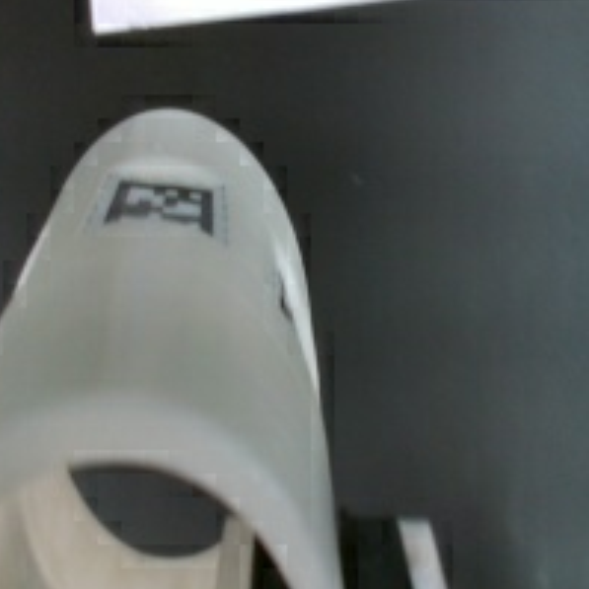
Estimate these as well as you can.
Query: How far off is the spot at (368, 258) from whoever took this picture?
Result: about 8.3 inches
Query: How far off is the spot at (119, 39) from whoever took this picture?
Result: about 7.6 inches
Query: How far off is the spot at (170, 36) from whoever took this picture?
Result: about 7.7 inches
